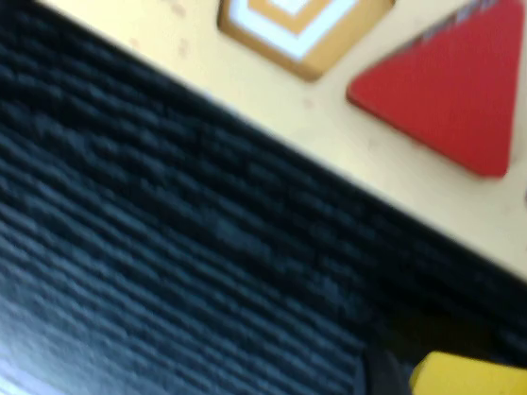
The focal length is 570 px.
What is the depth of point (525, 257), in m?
0.134
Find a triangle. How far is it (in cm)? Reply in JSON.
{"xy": [451, 90], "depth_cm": 12.4}
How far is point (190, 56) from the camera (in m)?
0.129
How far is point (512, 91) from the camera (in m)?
0.124
